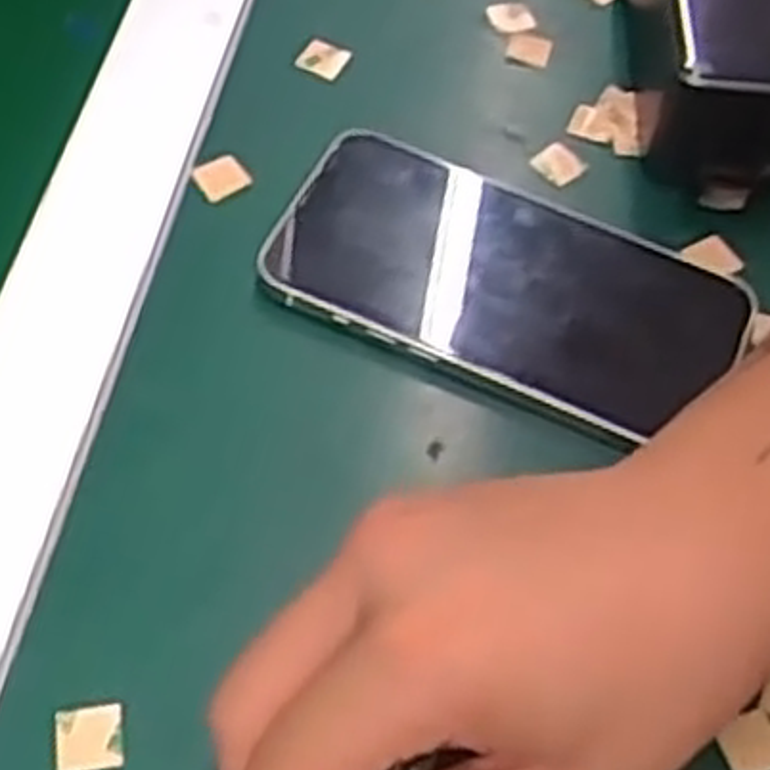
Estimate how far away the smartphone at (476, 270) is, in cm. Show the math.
Edges: (297, 194), (729, 370)
True size across the view ~ 14.5 cm
Size in pixels = sqrt((729 - 297)**2 + (370 - 194)**2) = 466 px
Focal length ~ 1360 px
Depth = focal length * true size / size in pixels = 1360 * 14.5 / 466 = 42.3 cm
